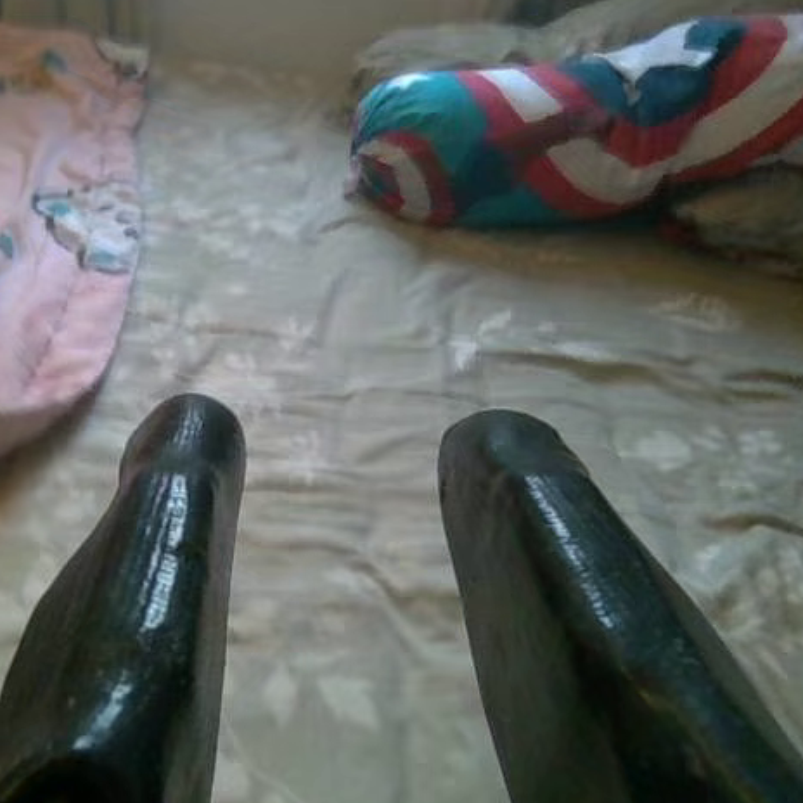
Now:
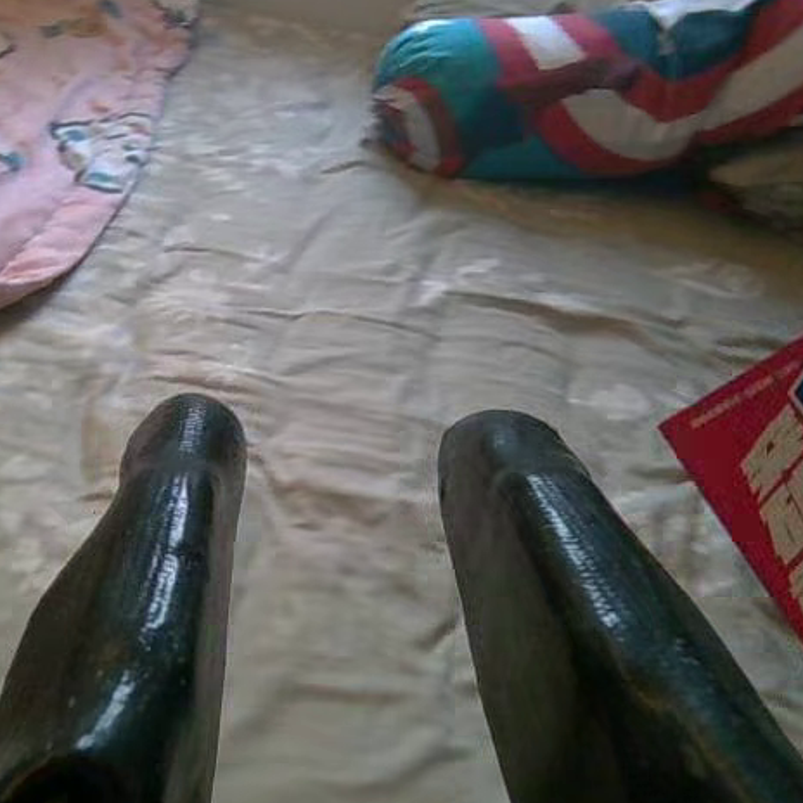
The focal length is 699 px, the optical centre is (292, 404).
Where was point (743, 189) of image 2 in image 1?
[704, 225]
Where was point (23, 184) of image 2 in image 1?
[25, 272]
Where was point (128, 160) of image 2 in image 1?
[127, 234]
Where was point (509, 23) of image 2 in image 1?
[485, 77]
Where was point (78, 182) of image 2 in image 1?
[83, 265]
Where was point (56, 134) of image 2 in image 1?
[39, 209]
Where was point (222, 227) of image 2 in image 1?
[240, 302]
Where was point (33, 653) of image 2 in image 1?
on the gripper
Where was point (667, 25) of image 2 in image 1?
[632, 77]
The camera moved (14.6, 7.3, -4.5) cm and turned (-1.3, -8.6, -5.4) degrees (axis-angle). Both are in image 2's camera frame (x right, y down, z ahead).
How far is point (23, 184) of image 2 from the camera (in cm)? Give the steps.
Same point in image 1: (25, 272)
Lens distortion: small
Corrected for the turn = (25, 272) rotated by (1.3, 8.6, 5.4) degrees = (152, 243)
Disparity in x = 152 − 23 = 129 px
Pixels from centre = 152 − 292 = -140 px
Depth = (focal length × move right − pixels from centre × move ahead) / disparity = (699 × 14.6 − (-140) × (-4.5)) / 129 = (10205.4 − 630) / 129 = 9575.4 / 129 = 74.2 cm
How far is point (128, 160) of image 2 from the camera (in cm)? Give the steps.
Same point in image 1: (127, 234)
Lens distortion: small
Corrected for the turn = (127, 234) rotated by (1.3, 8.6, 5.4) degrees = (251, 211)
Disparity in x = 251 − 128 = 123 px
Pixels from centre = 251 − 292 = -41 px
Depth = (focal length × move right − pixels from centre × move ahead) / disparity = (699 × 14.6 − (-41) × (-4.5)) / 123 = (10205.4 − 184.5) / 123 = 10020.9 / 123 = 81.5 cm
